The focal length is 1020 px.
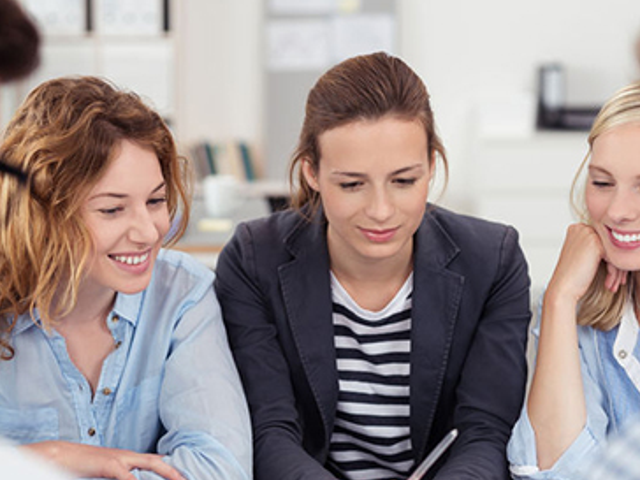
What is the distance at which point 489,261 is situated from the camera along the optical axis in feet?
6.00

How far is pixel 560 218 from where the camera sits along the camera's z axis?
16.7ft

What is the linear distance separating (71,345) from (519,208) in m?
3.71

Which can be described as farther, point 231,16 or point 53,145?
point 231,16

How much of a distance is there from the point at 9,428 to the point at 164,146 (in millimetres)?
520

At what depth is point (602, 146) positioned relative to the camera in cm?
170

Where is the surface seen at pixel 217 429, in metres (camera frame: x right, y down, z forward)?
(-0.16, 0.29, 1.55)

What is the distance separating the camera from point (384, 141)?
1.76 metres

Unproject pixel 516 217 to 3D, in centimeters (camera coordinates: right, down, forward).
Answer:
(97, -11, 511)

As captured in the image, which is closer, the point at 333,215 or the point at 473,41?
the point at 333,215

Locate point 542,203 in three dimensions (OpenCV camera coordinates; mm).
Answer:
(1090, -182, 5089)

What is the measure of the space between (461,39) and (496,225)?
12.7 feet

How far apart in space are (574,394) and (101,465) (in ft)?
2.36

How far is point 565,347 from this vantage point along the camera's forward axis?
164 centimetres

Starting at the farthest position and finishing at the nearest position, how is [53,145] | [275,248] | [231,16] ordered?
1. [231,16]
2. [275,248]
3. [53,145]

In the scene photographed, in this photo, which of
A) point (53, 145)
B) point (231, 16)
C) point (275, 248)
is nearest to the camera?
point (53, 145)

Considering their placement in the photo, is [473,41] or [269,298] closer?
[269,298]

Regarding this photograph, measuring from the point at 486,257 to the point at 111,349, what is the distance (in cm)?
67

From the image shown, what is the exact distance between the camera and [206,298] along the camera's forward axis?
173 cm

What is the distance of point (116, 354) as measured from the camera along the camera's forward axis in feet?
5.42

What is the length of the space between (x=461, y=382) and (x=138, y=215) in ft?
2.05

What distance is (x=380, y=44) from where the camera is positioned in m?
5.56

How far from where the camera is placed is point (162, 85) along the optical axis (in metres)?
5.26
